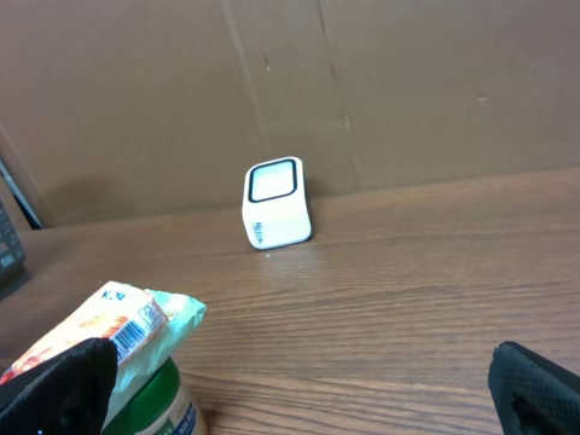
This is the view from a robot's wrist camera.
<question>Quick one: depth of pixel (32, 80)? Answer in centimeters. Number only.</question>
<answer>78.1</answer>
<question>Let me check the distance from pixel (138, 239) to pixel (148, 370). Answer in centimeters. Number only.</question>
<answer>51.2</answer>
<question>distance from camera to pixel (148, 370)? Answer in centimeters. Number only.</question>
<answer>25.2</answer>
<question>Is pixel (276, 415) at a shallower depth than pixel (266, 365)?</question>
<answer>Yes</answer>
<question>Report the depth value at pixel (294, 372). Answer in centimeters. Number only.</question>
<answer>33.9</answer>
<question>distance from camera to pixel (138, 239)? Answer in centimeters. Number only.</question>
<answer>72.6</answer>
